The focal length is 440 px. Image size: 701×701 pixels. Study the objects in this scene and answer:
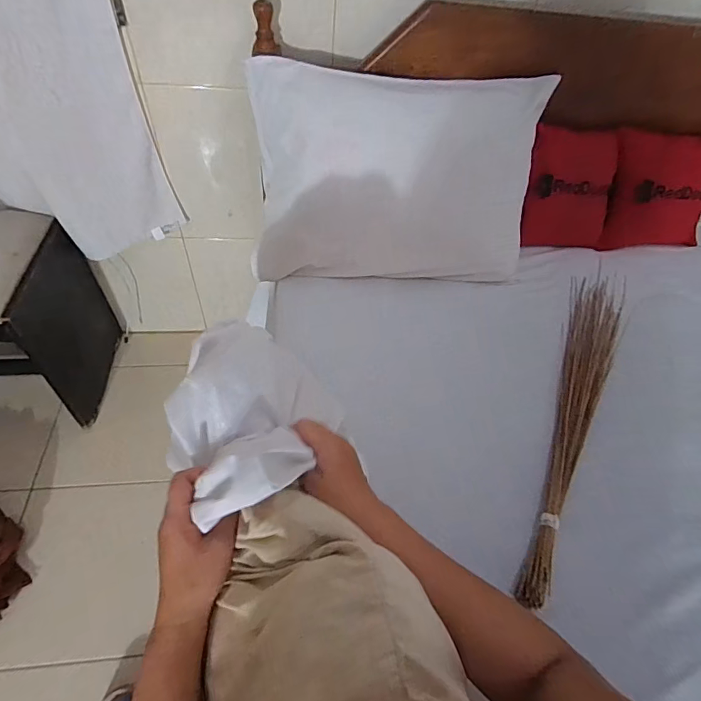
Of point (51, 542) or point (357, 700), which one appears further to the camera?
point (51, 542)

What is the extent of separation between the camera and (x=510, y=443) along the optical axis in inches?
28.70

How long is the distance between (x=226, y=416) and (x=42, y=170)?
0.892 meters

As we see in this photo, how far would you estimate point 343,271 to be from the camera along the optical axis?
891 millimetres

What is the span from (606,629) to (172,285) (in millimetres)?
1382

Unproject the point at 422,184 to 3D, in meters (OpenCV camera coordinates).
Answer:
(0.136, -0.312, 0.815)

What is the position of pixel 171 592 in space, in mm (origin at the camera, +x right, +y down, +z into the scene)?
(-146, 198, 356)

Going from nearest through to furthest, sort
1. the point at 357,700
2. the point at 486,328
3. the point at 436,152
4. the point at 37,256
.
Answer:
the point at 357,700 < the point at 436,152 < the point at 486,328 < the point at 37,256

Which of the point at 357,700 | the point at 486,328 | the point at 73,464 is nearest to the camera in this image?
the point at 357,700

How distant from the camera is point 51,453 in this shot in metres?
1.188

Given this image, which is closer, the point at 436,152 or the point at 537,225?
the point at 436,152

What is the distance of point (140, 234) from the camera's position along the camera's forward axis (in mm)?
1155

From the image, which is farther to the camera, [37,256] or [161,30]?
[37,256]

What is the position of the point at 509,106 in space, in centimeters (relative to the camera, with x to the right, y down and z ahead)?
(29.6, -45.4, 81.0)

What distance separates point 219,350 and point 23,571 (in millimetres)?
940

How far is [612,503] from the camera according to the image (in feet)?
3.039

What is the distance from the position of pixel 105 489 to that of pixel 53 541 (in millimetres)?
155

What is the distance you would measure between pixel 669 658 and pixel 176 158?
1426 mm

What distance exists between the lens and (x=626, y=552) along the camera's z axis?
2.845ft

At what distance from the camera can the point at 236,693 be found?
0.317 m

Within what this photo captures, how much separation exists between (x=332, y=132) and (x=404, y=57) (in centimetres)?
25.2

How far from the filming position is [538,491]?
0.691 m

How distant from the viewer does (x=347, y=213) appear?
2.722ft
